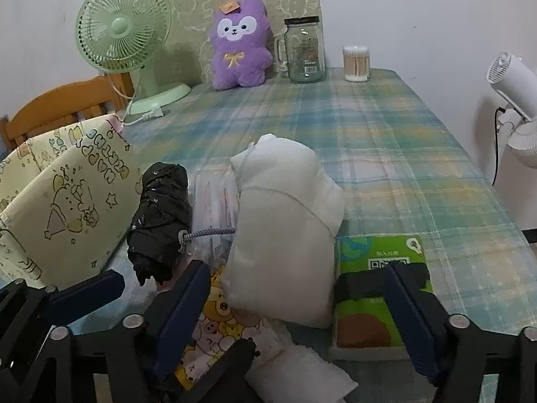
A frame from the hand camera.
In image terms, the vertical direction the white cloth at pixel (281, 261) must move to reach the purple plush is up.
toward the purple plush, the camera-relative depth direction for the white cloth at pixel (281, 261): farther
